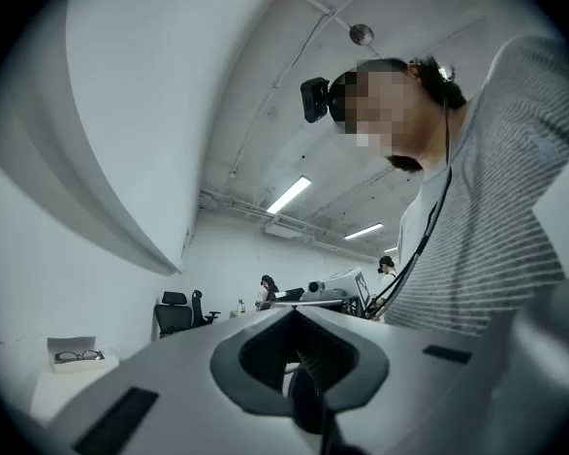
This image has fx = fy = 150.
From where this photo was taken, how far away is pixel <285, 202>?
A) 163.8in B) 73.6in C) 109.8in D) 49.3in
C) 109.8in
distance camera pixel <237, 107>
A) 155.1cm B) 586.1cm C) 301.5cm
A) 155.1cm
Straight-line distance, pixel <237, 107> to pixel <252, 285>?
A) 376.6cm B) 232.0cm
A) 376.6cm
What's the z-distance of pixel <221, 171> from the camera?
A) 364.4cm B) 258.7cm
B) 258.7cm
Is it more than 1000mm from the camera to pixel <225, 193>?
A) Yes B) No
A) Yes
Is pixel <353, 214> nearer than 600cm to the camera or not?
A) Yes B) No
A) Yes
